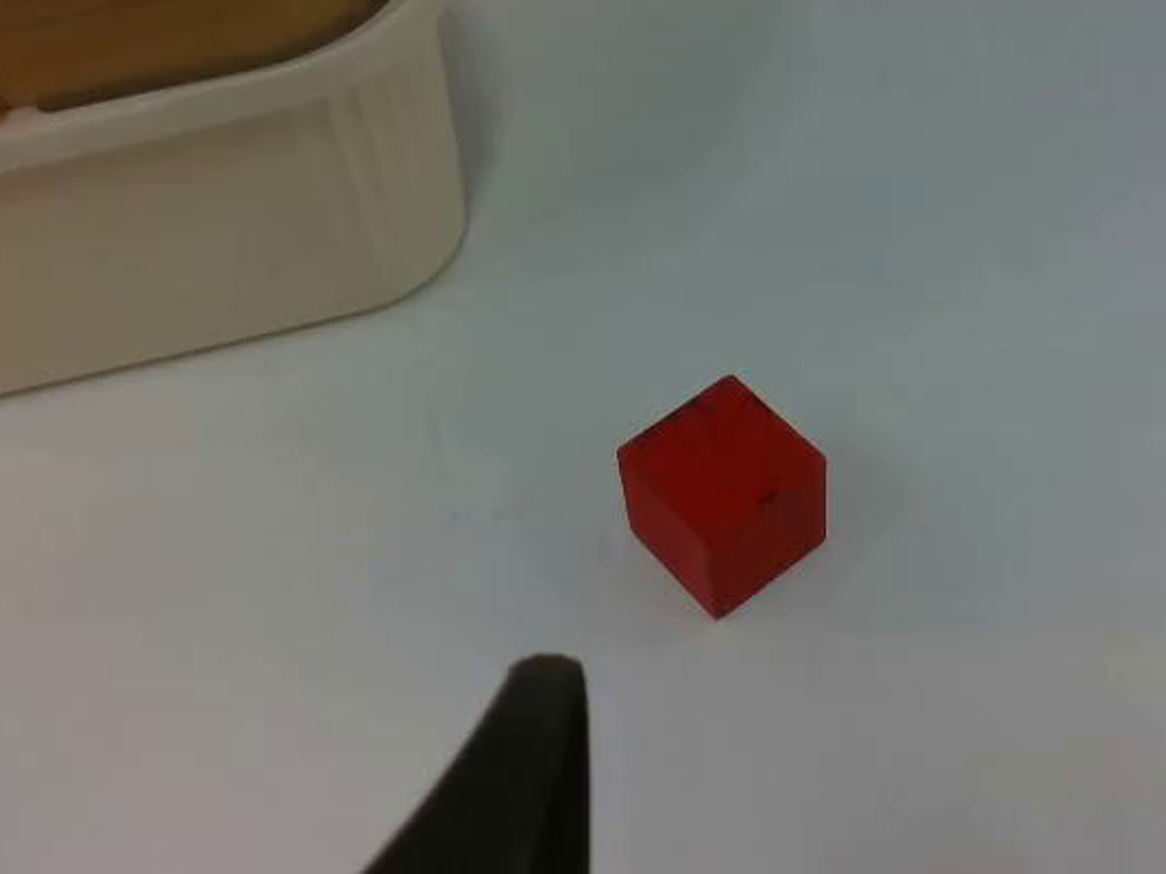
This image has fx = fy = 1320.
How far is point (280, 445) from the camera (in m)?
0.501
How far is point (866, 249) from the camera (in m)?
0.541
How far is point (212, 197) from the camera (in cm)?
46.7
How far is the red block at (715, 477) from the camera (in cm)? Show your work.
Real size ≈ 6.5 cm
Endpoints: (668, 415), (786, 569)
Size in the image = √((786 - 668)² + (569 - 415)²) = 194 px
Distance from the camera = focal length × real size / size in the image = 1320 × 6.5 / 194 = 44.2 cm
